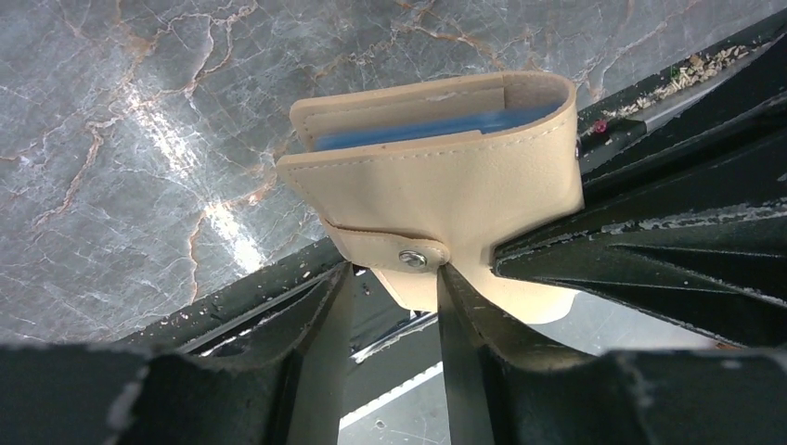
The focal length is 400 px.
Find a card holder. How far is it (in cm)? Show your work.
Location: (419, 201)
Endpoints: (318, 211), (581, 193)
Size in pixels = √((581 - 318)² + (211 - 193)²) = 264 px
Physical size ≈ 7.3 cm
Distance from the camera = focal length × physical size / size in pixels = 400 × 7.3 / 264 = 11.1 cm
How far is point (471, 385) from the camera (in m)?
0.08
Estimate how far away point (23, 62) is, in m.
0.18
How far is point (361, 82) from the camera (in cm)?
23.0
